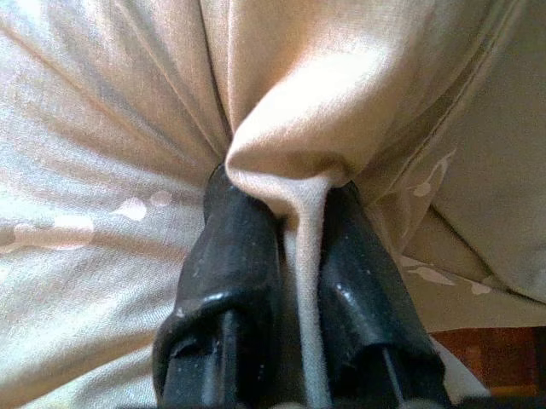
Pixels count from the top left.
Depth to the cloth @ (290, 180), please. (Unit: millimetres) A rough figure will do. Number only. 61
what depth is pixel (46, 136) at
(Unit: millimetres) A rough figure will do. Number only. 83
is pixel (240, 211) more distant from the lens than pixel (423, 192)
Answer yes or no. no
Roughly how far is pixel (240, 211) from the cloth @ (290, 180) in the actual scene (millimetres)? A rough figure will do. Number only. 11
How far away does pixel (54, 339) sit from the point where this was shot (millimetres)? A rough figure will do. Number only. 78
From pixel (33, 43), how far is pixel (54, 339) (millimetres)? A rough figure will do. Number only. 68
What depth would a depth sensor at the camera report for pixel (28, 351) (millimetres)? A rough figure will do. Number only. 78
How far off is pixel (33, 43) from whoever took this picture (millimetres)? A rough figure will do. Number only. 78
